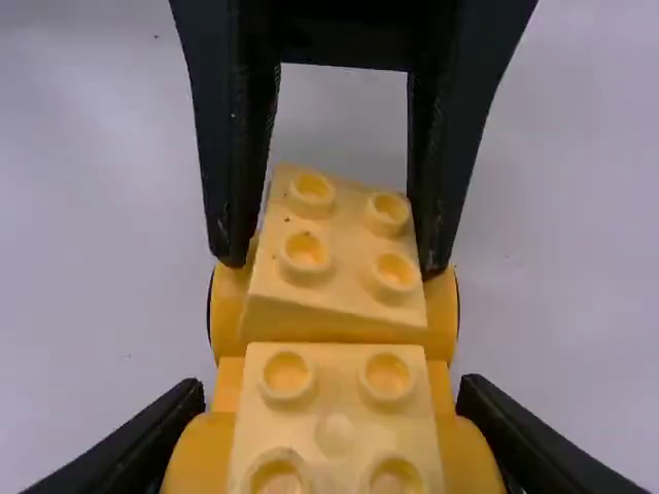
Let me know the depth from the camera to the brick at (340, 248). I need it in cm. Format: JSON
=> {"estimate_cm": 7.9}
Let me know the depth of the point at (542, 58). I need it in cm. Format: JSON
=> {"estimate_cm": 24.1}
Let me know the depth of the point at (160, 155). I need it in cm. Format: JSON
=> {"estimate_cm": 17.4}
